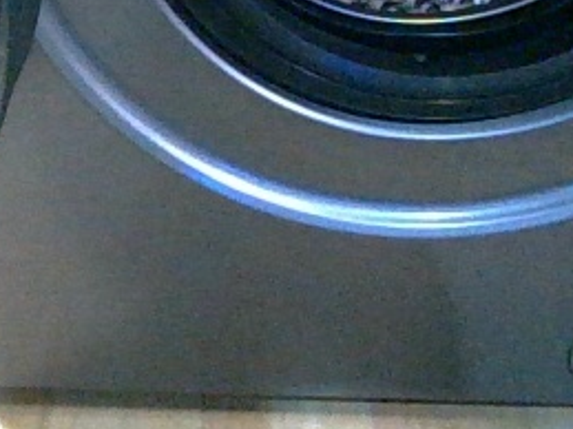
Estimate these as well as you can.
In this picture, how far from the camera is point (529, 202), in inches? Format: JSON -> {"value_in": 23.5}
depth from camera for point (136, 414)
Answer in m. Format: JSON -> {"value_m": 0.744}
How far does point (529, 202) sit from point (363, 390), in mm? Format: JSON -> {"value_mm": 233}
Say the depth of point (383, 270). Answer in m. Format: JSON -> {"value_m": 0.642}
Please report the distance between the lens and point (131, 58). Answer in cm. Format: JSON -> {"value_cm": 50.9}
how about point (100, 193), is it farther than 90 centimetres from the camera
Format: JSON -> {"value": false}
